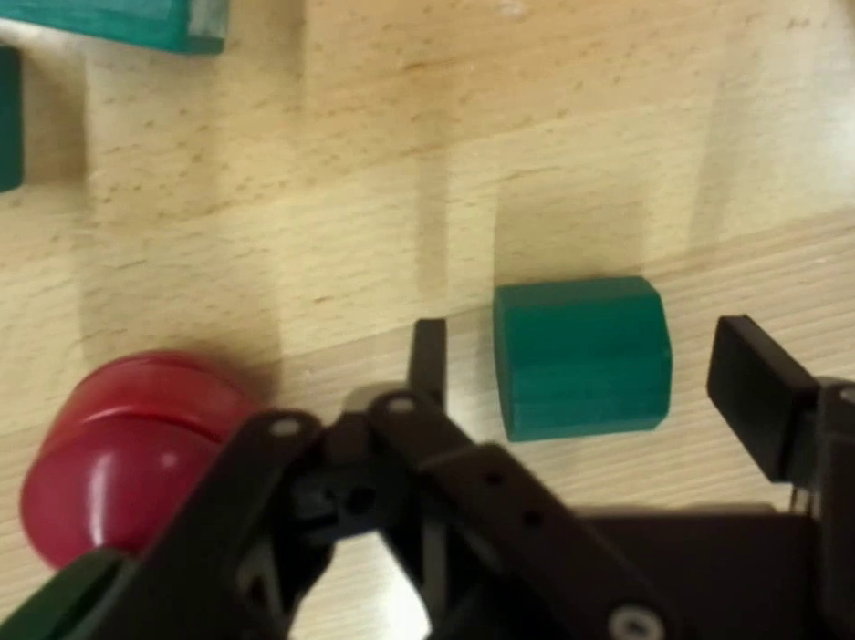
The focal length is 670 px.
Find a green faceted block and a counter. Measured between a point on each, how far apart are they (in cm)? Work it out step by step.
Green faceted block: pixel (583, 388), depth ≈ 15.0 cm
Counter: pixel (332, 209), depth ≈ 16.8 cm
Difference in the image plane ≈ 7.4 cm
Depth difference = 16.8 - 15.0 = 1.8 cm
Straight-line distance = √(difference in the image plane² + depth difference²) = √(7.4² + 1.8²) = 7.6 cm
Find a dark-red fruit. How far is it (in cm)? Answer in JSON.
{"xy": [123, 447], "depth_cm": 13.8}
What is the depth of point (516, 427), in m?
0.154
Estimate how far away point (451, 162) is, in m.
0.166
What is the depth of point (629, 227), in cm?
17.5
